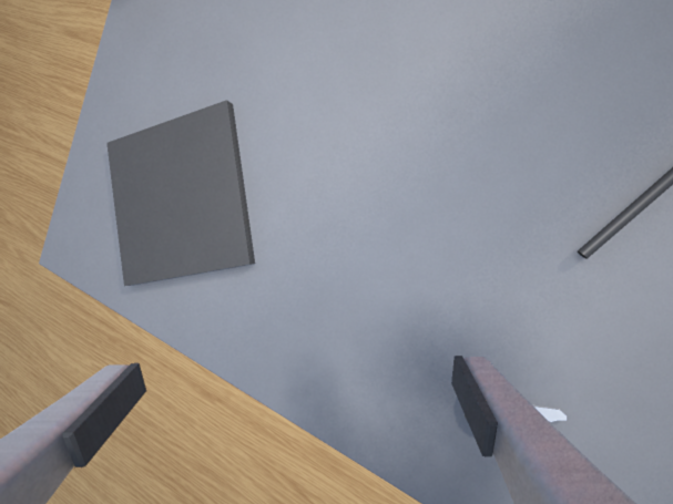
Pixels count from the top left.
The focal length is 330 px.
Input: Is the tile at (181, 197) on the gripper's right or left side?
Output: Left
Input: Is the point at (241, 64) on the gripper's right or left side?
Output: Left
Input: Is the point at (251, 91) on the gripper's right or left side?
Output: Left
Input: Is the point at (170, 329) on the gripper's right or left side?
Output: Left
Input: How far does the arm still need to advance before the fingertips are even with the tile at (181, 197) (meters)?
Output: 0.161 meters
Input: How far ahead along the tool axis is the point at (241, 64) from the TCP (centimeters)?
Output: 18.2 centimeters
